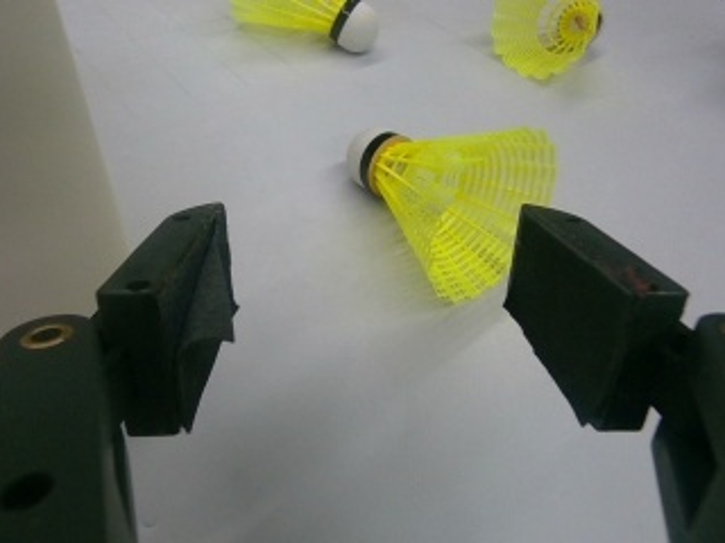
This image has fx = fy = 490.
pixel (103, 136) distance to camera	22cm
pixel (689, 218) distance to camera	24cm
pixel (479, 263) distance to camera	19cm
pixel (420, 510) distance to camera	14cm
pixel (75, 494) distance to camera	5cm
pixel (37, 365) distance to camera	7cm
